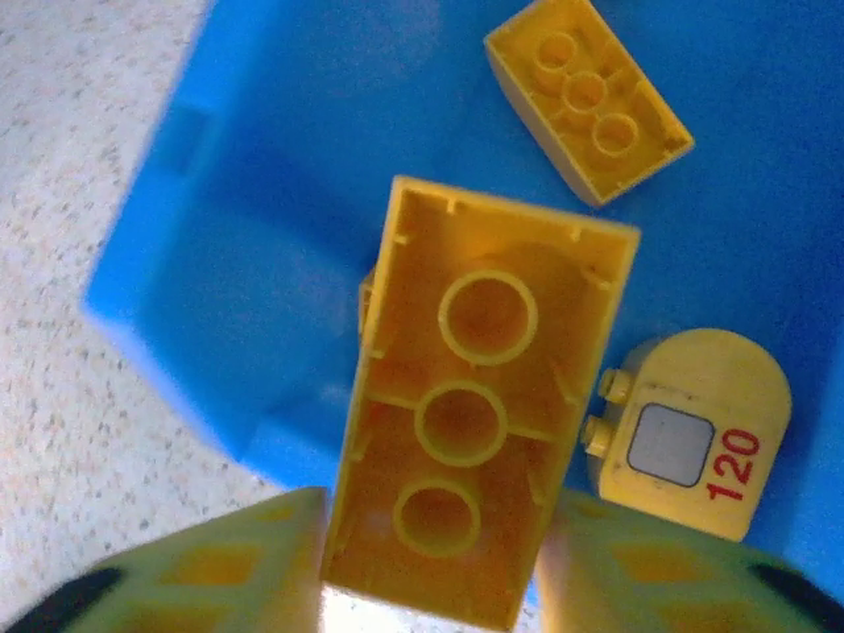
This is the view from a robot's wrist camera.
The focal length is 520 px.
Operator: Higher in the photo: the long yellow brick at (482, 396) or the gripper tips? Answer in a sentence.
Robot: The long yellow brick at (482, 396) is higher in the photo.
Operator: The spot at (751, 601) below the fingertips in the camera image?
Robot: Yes.
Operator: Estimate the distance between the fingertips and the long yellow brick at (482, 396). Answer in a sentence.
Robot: From the fingertips, the distance to the long yellow brick at (482, 396) comes to 1.1 inches.
